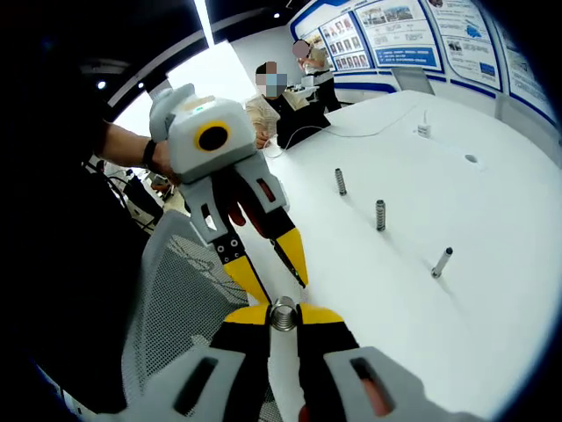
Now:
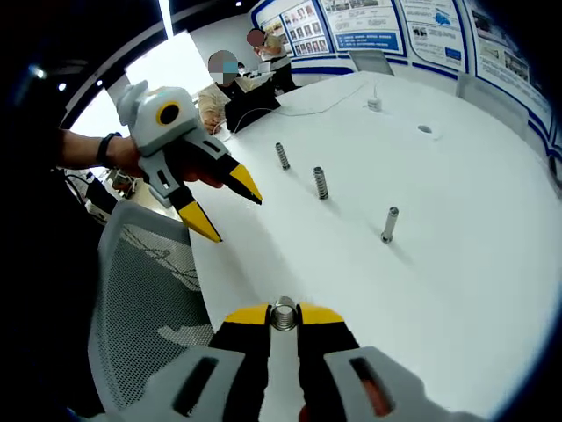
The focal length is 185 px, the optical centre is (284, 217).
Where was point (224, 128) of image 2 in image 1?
[274, 144]
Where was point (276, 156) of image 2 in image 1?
[334, 181]
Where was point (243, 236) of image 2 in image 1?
hidden
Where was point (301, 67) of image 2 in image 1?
[343, 82]
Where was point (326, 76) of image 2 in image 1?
[369, 93]
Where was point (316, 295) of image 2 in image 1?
[366, 326]
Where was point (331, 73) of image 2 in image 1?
[373, 89]
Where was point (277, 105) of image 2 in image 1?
[327, 124]
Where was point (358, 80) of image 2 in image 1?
[406, 102]
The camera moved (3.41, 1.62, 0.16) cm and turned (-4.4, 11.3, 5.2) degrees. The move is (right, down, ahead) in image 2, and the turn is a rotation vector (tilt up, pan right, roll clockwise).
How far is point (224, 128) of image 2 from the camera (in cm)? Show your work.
In image 1: (274, 144)
Lens distortion: too large to triangulate
Depth ≈ 68.1 cm
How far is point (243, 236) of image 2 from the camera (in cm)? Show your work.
In image 1: hidden, so can't triangulate
Depth ≈ 29.3 cm
